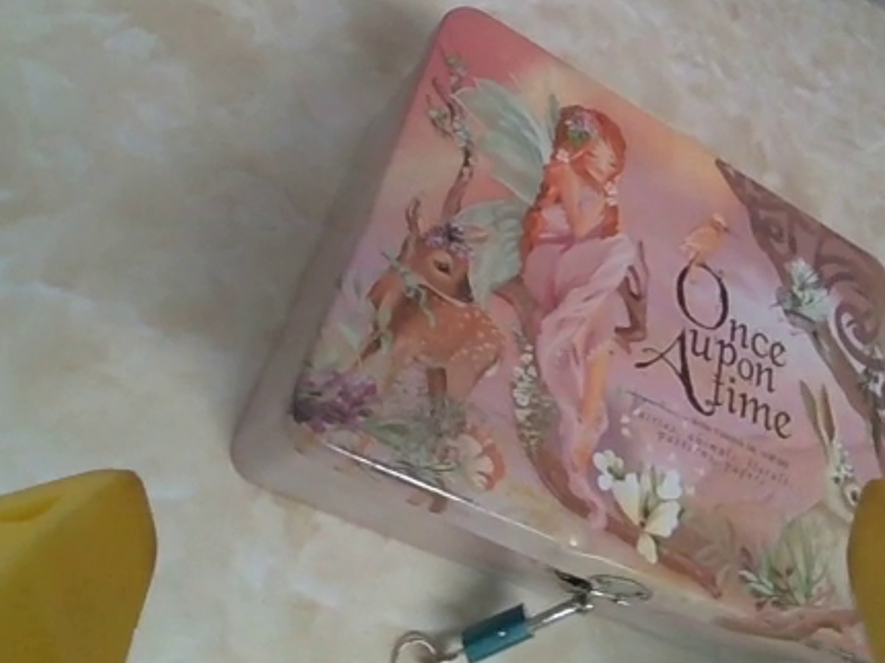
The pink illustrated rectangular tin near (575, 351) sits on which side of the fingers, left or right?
Right for the pink illustrated rectangular tin near (575, 351).
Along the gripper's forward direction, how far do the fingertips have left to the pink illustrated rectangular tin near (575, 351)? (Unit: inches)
Approx. 6.2 inches.
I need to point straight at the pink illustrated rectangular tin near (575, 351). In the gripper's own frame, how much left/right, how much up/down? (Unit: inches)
It's 1.0 inches to the right and 3.4 inches down in the gripper's frame.
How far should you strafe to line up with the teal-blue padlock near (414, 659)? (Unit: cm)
Around 3.1 centimeters to the left.
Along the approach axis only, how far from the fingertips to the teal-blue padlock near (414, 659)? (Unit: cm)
Looks like 12.2 centimeters.
